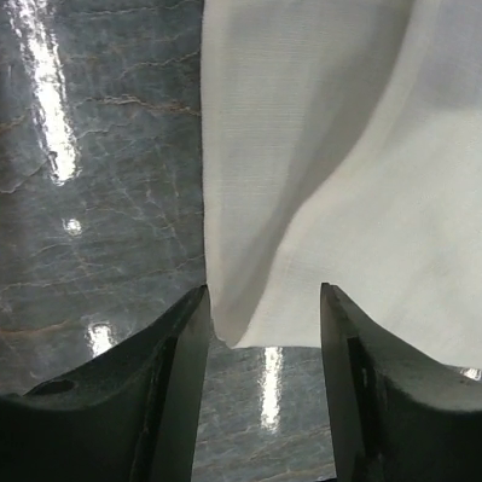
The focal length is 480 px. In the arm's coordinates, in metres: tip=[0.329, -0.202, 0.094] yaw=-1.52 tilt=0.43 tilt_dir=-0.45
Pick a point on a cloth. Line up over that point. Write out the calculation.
Cloth: pixel (470, 199)
Where the gripper would land: (226, 193)
Error right in the picture ≈ 0.105 m
Error up in the picture ≈ 0.001 m
Picture right, in the arm's axes = (cos(yaw), sin(yaw)) = (cos(-1.52), sin(-1.52)) = (0.051, -0.999)
Picture up, in the arm's axes = (-sin(yaw), cos(yaw)) = (0.999, 0.051)
Move = error right × picture right + error up × picture up = 0.105 × (0.051, -0.999) + 0.001 × (0.999, 0.051) = (0.006, -0.105) m
New position = tip + move = (0.329, -0.202) + (0.006, -0.105) = (0.335, -0.307) m
Length of the move = √(0.006² + (-0.105)²) = 0.105 m
Lined up already (within 0.02 m)? 0.105 ≥ 0.02, so no
